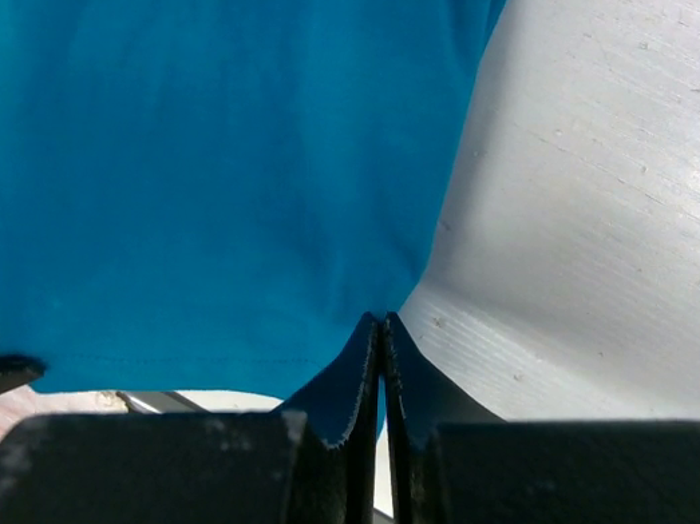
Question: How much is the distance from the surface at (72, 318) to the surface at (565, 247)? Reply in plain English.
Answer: It's about 14.0 centimeters.

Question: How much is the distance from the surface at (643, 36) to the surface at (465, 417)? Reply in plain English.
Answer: It's about 9.0 centimeters.

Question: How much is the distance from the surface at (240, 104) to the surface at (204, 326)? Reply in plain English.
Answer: It's about 6.8 centimeters.

